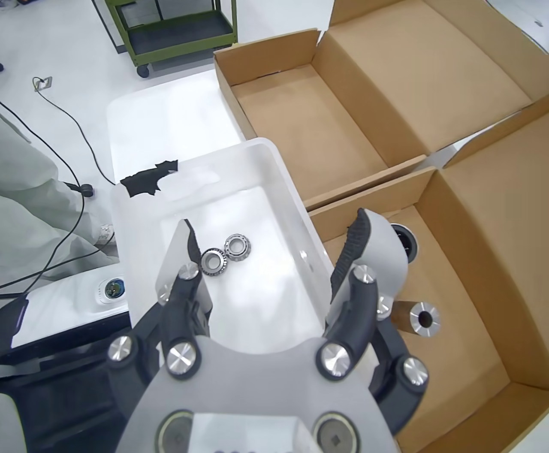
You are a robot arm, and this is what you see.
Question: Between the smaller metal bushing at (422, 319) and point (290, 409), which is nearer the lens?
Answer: point (290, 409)

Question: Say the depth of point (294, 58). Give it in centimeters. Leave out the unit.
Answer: 39.4

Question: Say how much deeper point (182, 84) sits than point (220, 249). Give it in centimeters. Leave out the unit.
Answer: 10.6

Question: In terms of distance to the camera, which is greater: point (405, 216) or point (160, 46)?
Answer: point (160, 46)

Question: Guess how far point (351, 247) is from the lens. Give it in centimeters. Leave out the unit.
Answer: 9.7

